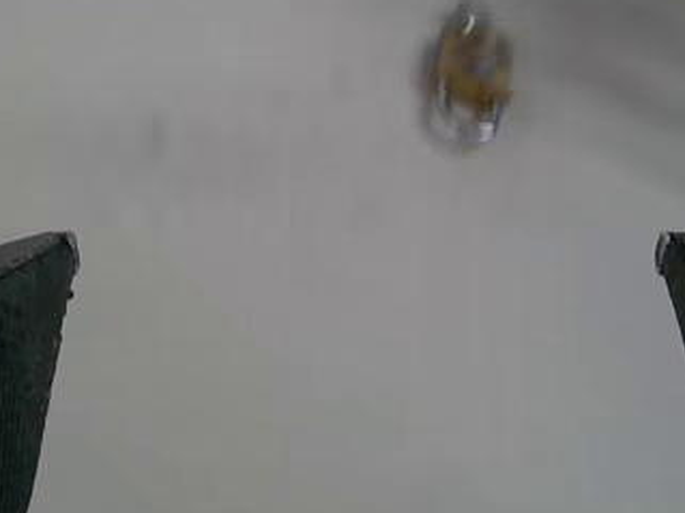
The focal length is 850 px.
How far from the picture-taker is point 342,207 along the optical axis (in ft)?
0.67

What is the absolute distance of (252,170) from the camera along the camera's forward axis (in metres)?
0.20

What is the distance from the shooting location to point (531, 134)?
0.23 metres

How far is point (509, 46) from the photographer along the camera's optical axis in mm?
244

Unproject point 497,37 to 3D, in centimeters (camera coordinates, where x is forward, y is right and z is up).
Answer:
(24.4, 4.4, 6.3)

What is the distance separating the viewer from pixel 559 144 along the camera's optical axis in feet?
0.75

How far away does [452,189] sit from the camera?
214 mm

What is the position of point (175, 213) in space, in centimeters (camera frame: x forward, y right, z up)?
(18.9, -3.8, 1.0)

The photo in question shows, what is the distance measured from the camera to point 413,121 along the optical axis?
22.2 centimetres

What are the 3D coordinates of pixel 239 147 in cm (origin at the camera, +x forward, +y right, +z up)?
(20.5, -2.5, 2.7)

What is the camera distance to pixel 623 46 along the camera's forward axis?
256 mm

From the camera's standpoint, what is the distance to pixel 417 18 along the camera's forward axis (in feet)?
0.79
